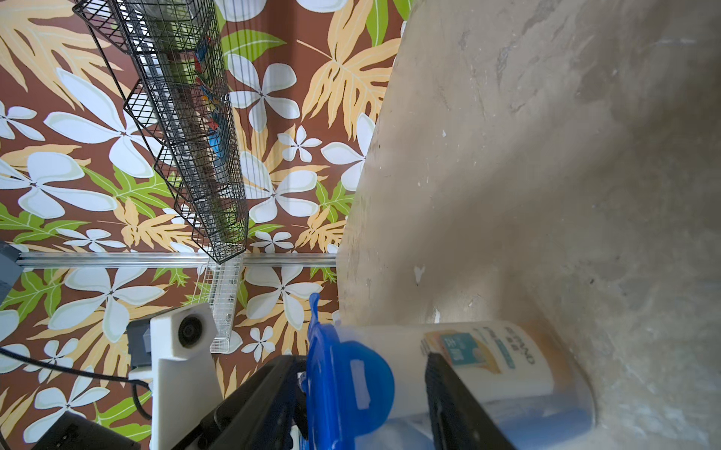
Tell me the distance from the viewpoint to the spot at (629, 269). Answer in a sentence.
The distance from the camera to the spot at (629, 269) is 12.8 cm.
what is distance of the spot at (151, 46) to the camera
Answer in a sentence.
Seen from the camera, the spot at (151, 46) lies at a depth of 38.2 cm.
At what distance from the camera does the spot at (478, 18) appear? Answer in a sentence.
The depth at the spot at (478, 18) is 24.0 cm.
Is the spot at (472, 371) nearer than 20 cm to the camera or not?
yes
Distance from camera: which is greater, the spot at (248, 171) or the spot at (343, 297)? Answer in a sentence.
Seen from the camera, of the spot at (248, 171) and the spot at (343, 297) the further one is the spot at (343, 297).
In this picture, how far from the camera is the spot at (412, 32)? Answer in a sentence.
The range from the camera to the spot at (412, 32) is 37.7 cm.
